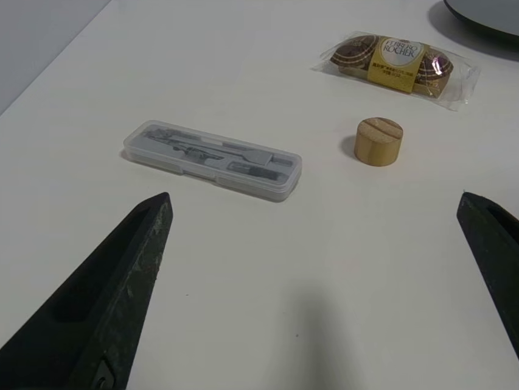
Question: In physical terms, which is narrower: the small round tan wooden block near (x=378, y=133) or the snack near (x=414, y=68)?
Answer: the small round tan wooden block

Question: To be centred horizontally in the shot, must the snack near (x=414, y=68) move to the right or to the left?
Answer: left

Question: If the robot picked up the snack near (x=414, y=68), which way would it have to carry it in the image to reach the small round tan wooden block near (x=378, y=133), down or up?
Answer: down

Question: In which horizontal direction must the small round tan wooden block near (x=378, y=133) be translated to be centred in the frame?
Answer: left

